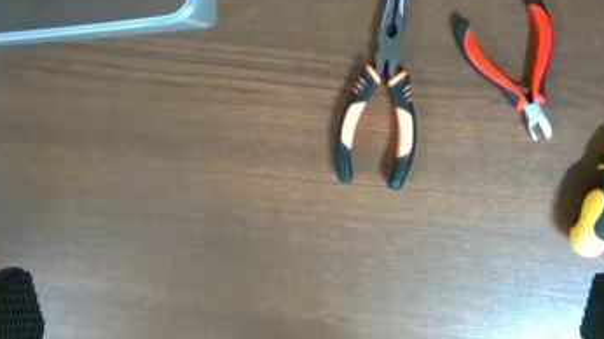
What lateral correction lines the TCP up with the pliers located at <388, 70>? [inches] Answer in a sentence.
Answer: The TCP must translate sideways to align with the pliers located at <388, 70>, by 2.3 in right.
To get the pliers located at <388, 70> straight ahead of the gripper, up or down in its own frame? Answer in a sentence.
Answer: In gripper coordinates, the vertical direction toward the pliers located at <388, 70> is down.
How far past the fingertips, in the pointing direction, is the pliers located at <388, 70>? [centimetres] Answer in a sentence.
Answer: The approach-axis offset between the TCP and the pliers located at <388, 70> is 33.7 cm.
